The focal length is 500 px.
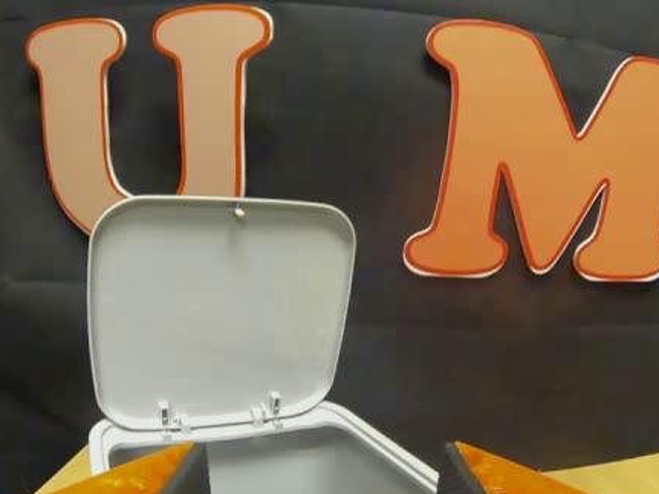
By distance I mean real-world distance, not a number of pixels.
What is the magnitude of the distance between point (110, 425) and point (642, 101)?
0.680 metres

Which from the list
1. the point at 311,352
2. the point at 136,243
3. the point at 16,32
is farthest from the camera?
the point at 16,32

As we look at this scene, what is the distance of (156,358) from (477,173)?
0.384 meters

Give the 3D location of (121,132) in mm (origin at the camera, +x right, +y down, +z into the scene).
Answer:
(-237, -146, 509)

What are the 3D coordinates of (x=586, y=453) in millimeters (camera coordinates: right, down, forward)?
(411, 382, 647)

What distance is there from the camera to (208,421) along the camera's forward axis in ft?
1.250

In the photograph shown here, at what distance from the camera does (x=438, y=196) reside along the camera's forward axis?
0.522m

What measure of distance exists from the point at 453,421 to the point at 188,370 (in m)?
0.408

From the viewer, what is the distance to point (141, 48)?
1.595 ft

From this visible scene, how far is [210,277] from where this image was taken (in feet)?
1.154

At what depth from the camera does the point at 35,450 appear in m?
0.640

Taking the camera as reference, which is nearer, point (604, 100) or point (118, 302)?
point (118, 302)

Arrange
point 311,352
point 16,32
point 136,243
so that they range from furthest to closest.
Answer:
1. point 16,32
2. point 311,352
3. point 136,243

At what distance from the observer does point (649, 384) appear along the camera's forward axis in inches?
23.86

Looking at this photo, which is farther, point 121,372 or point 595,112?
point 595,112

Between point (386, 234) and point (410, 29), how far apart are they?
0.854ft

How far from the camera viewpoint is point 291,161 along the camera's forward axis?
51.4cm

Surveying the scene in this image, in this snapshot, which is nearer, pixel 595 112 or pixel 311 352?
pixel 311 352

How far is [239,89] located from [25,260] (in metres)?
0.376

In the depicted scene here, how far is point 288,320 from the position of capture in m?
0.394

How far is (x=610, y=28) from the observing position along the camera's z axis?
47.6cm

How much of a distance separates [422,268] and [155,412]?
0.328 metres

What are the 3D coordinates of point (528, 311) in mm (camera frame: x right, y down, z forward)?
(243, 92, 563)
